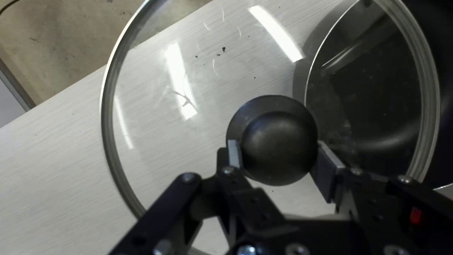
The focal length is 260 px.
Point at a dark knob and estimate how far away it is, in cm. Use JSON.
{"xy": [273, 126], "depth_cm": 14.9}
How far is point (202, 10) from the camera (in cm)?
36.4
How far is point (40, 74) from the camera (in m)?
1.382
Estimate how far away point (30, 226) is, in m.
0.504
